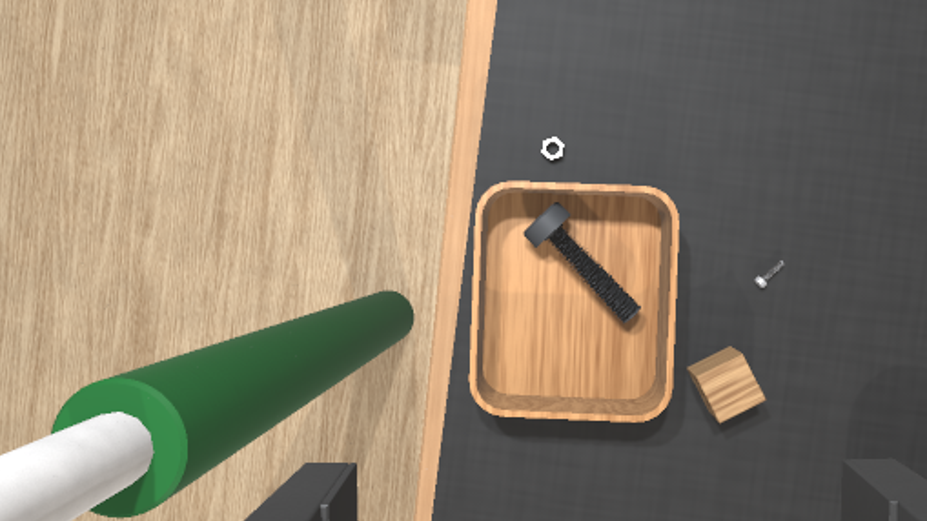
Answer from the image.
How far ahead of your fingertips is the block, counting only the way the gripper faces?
Looks like 288 mm.

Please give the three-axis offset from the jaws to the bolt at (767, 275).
135 mm right, 9 mm up and 317 mm forward, relative to the hand.

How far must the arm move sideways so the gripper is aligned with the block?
Close to 102 mm right.

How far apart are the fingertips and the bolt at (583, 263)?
304 mm from the fingertips.

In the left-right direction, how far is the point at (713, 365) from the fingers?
96 mm right, roughly.

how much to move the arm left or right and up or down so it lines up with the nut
Correction is 3 mm left and 95 mm up.

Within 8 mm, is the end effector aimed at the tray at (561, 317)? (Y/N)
N

